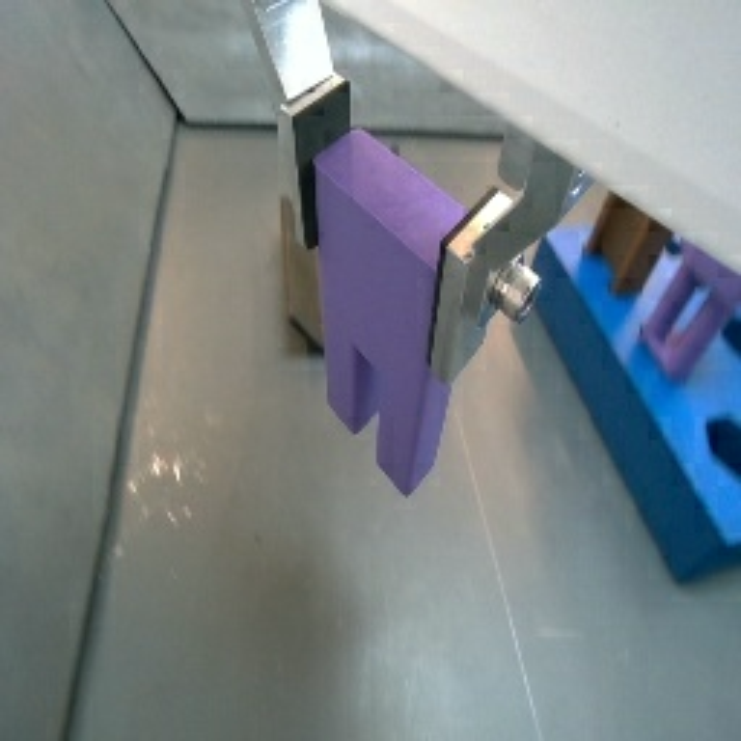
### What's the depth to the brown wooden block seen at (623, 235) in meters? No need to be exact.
0.37

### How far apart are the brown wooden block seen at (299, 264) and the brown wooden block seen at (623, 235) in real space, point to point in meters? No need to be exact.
0.27

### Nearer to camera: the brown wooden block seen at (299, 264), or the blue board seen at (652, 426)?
blue board

